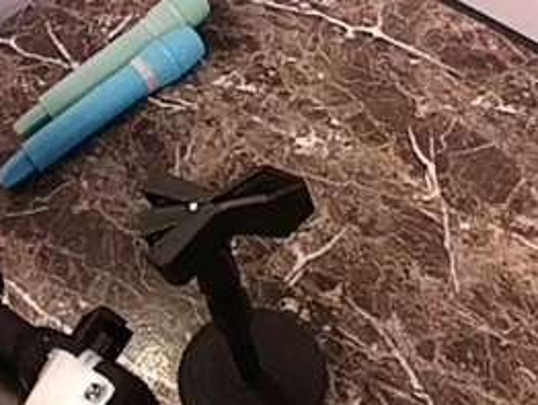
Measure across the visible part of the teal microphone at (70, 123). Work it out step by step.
Physical size ≈ 22.9 cm
Opposite edges: (0, 172), (199, 37)
Size in pixels = √((199 - 0)² + (172 - 37)²) = 240 px
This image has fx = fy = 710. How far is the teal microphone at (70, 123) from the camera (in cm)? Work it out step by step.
Distance from the camera = focal length × physical size / size in pixels = 710 × 22.9 / 240 = 67.7 cm
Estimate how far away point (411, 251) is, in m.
0.568
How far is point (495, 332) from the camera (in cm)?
52.4
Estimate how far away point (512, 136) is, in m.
0.629
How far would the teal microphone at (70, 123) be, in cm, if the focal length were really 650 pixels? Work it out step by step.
Distance from the camera = focal length × physical size / size in pixels = 650 × 22.9 / 240 = 62.0 cm
